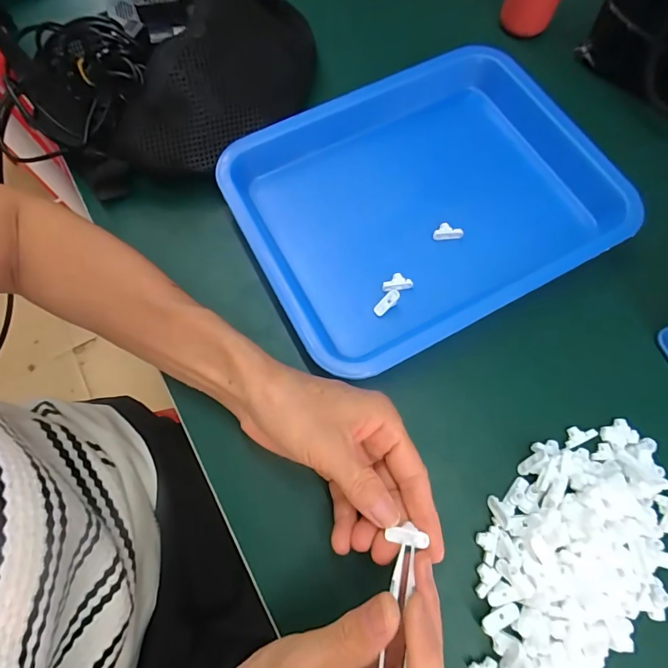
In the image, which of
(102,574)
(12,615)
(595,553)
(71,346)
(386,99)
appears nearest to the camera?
(12,615)

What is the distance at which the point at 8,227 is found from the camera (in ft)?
0.87

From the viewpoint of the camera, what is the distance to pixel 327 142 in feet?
1.19

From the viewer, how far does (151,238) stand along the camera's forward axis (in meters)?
0.35

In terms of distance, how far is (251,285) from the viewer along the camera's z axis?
32.7 cm

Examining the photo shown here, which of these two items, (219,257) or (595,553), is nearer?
(595,553)

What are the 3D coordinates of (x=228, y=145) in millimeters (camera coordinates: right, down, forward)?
(-86, -154, 330)

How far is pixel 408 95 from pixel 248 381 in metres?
0.30

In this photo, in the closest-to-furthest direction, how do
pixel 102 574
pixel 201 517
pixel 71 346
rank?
pixel 102 574, pixel 201 517, pixel 71 346

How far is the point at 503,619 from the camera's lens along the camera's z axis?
24.0cm

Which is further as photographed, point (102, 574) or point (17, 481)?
point (102, 574)

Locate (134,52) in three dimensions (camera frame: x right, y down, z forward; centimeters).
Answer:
(-14.4, -20.3, 29.3)

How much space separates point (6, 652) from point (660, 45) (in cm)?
59.4

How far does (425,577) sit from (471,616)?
0.273 ft

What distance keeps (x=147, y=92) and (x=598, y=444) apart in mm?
408

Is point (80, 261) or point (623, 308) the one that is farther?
point (623, 308)

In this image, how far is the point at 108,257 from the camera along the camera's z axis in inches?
10.58

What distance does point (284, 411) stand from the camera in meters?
0.22

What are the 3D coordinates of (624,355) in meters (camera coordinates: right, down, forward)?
(0.218, 0.016, 0.303)

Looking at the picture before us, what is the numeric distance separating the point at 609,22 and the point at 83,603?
644 mm

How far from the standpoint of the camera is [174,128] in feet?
1.05

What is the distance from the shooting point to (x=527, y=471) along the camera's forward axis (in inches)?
10.64

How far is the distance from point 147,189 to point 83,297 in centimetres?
12.4
